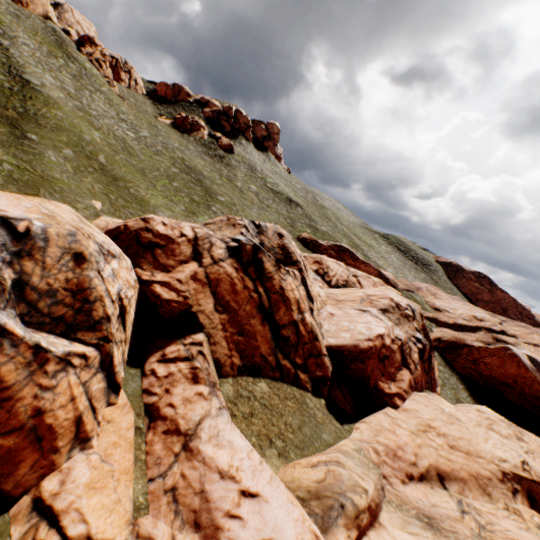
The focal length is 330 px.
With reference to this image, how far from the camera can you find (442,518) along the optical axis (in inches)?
656

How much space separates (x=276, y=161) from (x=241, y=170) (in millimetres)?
20219

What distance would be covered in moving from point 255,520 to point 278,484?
1794mm

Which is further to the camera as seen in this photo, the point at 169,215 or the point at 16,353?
the point at 169,215

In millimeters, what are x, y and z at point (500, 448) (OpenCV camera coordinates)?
(15806, 12322, 23211)

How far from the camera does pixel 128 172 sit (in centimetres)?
3255

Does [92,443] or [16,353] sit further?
[92,443]

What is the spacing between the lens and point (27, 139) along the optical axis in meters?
25.4

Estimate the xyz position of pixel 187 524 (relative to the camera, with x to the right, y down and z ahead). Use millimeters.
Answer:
(-2852, 8745, 10921)

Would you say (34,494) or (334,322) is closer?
(34,494)

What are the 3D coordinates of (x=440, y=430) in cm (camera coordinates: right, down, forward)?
(1132, 1071, 2226)

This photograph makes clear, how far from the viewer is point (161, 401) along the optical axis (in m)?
14.5

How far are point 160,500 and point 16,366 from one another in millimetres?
6962

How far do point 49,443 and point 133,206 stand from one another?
21851mm

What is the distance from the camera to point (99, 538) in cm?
946

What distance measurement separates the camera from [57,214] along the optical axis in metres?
13.2

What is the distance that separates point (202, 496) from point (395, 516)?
407 inches

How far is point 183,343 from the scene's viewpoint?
16950 mm

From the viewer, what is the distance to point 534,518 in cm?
1958

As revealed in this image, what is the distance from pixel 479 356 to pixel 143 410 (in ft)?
125

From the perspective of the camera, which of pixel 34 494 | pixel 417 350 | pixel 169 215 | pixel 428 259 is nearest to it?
pixel 34 494

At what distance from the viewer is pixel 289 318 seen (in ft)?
71.4

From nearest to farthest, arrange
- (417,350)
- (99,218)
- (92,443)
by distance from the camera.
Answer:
1. (92,443)
2. (99,218)
3. (417,350)
